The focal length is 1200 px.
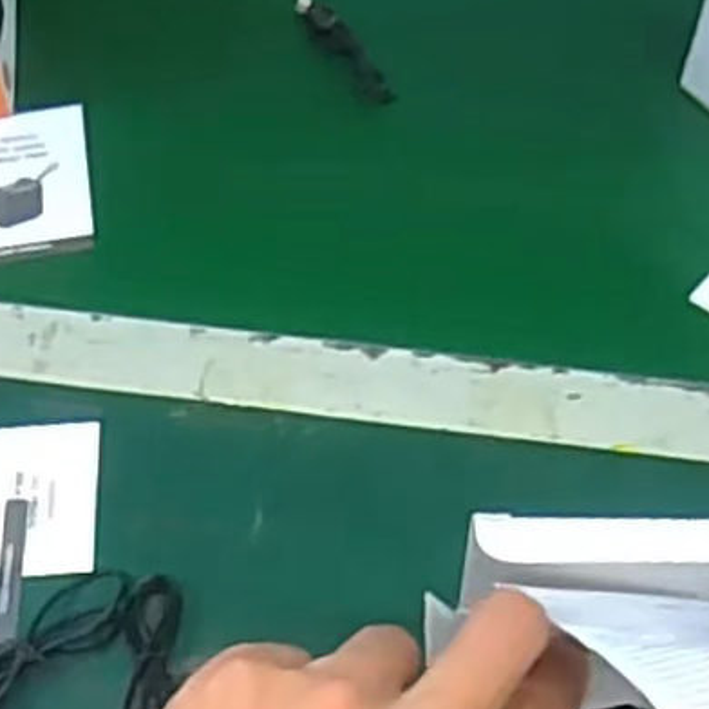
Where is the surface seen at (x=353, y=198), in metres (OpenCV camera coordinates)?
(-0.001, -0.084, 0.648)

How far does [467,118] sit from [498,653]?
417mm

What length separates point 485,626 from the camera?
0.929 ft

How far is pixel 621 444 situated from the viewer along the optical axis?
51.7cm

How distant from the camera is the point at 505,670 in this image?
0.273 m

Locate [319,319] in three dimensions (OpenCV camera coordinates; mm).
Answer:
(-19, -18, 633)

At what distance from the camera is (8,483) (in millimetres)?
504

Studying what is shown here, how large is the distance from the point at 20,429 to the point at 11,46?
0.780 feet

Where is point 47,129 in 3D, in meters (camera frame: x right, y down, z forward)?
(-0.160, -0.117, 0.630)

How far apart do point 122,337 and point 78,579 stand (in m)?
0.118

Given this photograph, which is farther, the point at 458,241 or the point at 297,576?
the point at 458,241

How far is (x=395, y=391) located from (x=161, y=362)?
106 millimetres

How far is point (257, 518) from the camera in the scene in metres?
0.494

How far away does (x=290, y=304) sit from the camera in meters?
0.638

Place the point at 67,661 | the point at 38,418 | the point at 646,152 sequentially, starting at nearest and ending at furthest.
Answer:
the point at 67,661 → the point at 38,418 → the point at 646,152

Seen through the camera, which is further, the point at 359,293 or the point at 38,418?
the point at 359,293

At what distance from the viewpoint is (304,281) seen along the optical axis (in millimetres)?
641

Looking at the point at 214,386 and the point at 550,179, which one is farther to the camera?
the point at 550,179

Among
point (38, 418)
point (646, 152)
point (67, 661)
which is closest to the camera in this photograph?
point (67, 661)

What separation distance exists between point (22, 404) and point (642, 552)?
31.4 centimetres

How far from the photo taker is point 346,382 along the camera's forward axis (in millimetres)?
530

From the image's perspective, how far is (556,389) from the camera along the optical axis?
533mm

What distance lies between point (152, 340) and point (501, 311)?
17.7cm
